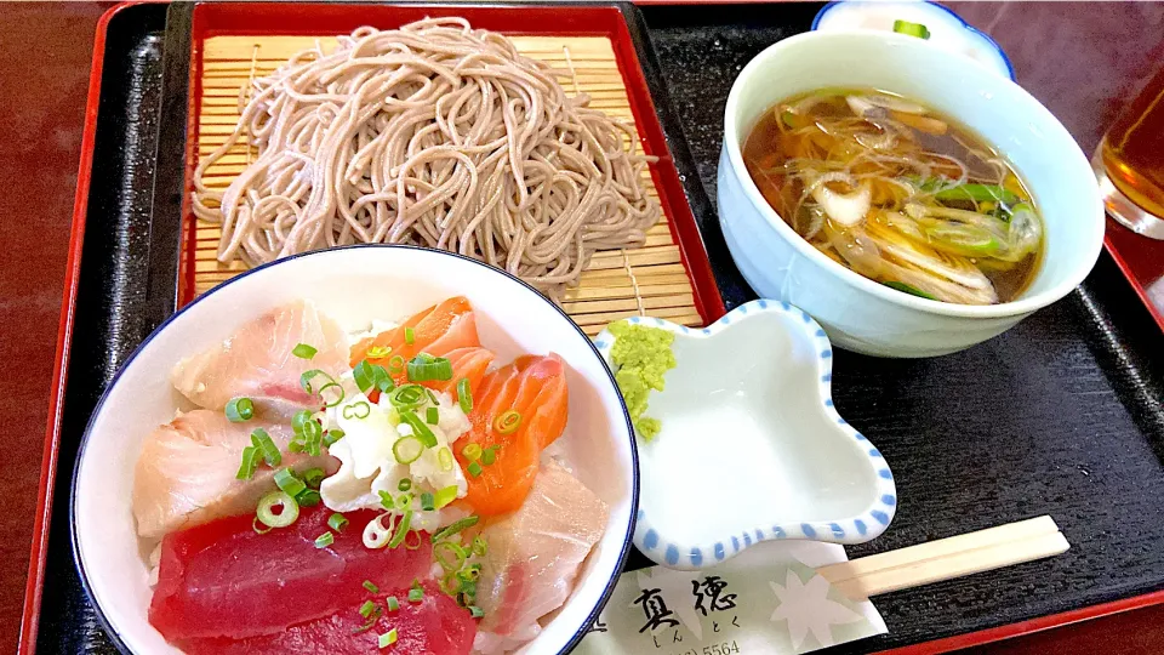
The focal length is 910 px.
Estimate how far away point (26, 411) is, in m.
0.304
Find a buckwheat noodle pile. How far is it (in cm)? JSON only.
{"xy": [431, 157], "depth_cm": 33.4}
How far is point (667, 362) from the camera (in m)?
0.287
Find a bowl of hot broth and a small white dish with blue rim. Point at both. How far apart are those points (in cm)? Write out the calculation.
Bowl of hot broth: pixel (900, 192), depth ≈ 32.7 cm
Small white dish with blue rim: pixel (752, 443), depth ≈ 30.2 cm
Offset across the image ≈ 10.5 cm
Depth offset = 32.7 - 30.2 = 2.5 cm
Straight-line distance = √(offset across the image² + depth offset²) = √(10.5² + 2.5²) = 10.8 cm
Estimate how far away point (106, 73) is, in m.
0.354
